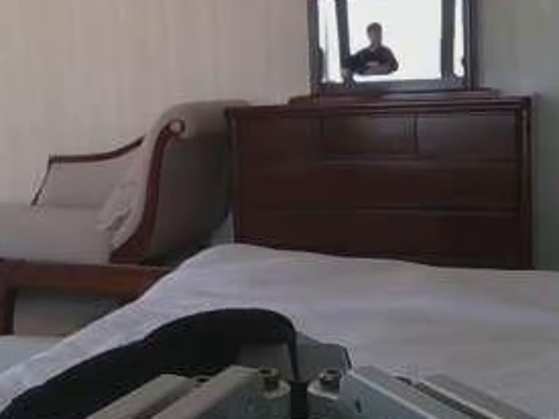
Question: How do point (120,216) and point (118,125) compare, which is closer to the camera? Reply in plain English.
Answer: Of point (118,125) and point (120,216), the one nearer the lens is point (120,216).

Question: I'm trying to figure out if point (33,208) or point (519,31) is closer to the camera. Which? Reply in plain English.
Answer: Between point (33,208) and point (519,31), the one more in the foreground is point (519,31).

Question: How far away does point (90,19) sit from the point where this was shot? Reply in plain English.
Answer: The z-distance from the camera to point (90,19) is 3.86 m.

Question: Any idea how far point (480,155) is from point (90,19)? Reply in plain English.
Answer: The 3D distance between point (480,155) and point (90,19) comes to 2.06 m.

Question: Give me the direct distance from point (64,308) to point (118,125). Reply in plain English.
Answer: Taking depth into account, point (64,308) and point (118,125) are 0.97 m apart.

